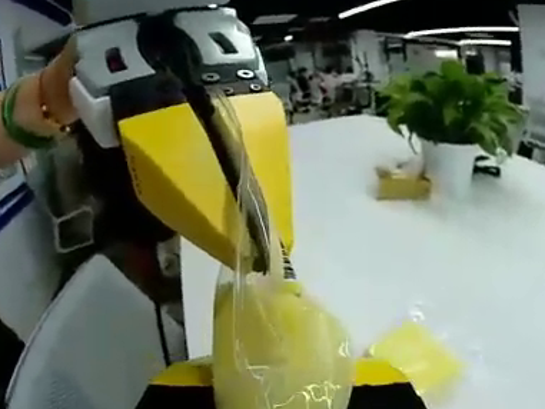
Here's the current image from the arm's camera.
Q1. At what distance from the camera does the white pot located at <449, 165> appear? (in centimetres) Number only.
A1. 60.9

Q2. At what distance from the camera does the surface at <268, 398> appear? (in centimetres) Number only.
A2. 5.9

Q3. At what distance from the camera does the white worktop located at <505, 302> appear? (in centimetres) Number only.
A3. 31.6

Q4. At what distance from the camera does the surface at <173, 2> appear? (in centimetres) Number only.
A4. 11.3

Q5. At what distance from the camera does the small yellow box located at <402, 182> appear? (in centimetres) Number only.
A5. 63.8

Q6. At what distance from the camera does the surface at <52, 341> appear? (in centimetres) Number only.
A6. 20.5

